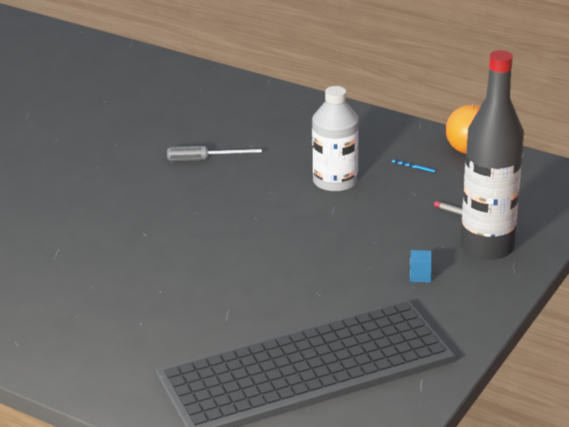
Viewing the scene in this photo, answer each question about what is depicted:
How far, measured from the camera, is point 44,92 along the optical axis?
2478mm

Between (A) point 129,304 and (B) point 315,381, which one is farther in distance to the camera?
(A) point 129,304

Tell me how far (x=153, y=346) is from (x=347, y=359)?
0.256 metres

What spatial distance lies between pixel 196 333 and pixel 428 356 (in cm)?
30.6

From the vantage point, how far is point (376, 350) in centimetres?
186.4

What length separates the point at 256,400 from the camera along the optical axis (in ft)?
5.867

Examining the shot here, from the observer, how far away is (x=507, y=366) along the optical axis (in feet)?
9.710

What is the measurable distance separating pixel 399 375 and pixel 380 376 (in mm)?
28

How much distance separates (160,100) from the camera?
244.8 centimetres

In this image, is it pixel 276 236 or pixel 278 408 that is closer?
pixel 278 408

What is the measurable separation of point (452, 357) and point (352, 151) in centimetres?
43.7

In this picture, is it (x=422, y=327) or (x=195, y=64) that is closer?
(x=422, y=327)

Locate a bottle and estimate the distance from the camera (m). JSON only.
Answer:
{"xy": [335, 142], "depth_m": 2.162}

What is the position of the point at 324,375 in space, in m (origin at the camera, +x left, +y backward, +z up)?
(-0.049, -1.828, -0.202)

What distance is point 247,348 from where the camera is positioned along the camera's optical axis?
1.878m

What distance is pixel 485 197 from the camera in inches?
78.69

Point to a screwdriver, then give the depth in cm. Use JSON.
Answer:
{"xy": [196, 153], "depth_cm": 227.5}

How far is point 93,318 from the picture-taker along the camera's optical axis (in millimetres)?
1957

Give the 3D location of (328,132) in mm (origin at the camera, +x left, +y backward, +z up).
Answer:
(-65, -2155, 118)
